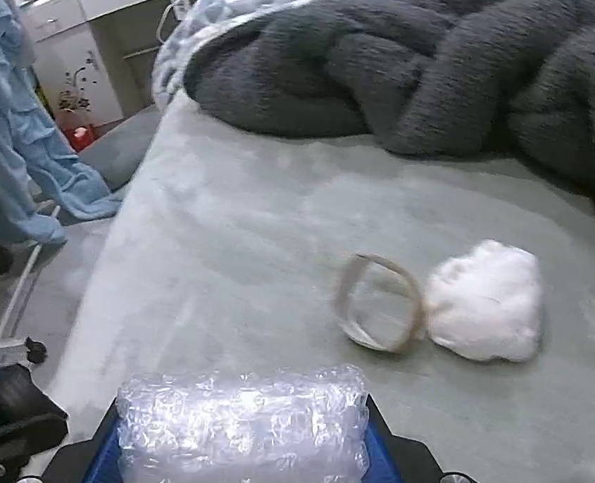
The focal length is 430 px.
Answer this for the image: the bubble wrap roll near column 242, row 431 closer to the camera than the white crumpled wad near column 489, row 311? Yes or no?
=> Yes.
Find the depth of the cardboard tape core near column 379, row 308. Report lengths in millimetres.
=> Roughly 250 millimetres.
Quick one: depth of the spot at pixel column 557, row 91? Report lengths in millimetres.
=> Around 258 millimetres.
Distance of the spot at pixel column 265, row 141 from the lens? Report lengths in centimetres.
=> Its depth is about 44.1 centimetres.
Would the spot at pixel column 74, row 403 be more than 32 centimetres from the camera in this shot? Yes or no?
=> No.
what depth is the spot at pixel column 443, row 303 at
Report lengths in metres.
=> Looks like 0.210 metres.
